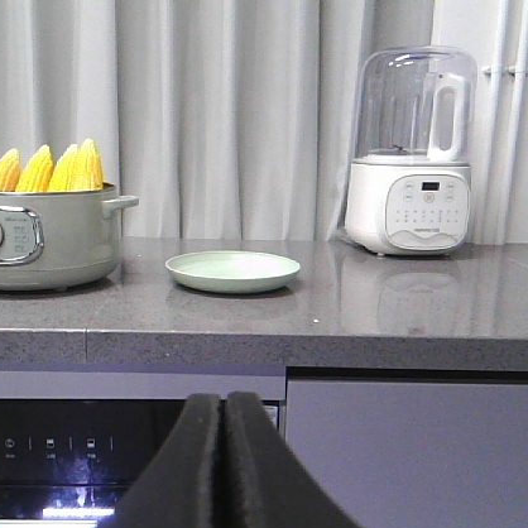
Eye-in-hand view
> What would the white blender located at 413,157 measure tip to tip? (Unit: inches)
14.1
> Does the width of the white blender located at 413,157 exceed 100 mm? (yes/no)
yes
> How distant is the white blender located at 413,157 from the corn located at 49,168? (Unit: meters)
0.630
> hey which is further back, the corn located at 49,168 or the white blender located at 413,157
white blender
